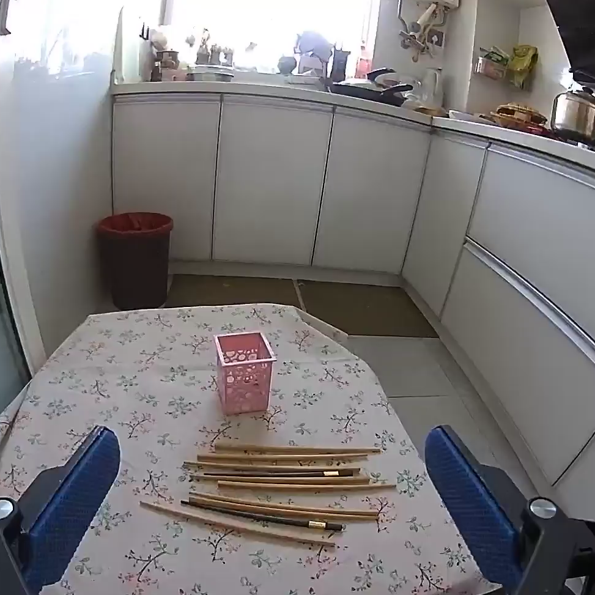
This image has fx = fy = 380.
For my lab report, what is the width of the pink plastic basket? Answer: approx. 3.0 inches
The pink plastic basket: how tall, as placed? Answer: approx. 3.9 inches
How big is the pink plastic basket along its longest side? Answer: approx. 4.8 inches
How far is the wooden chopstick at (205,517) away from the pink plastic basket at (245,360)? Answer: approx. 10.4 inches
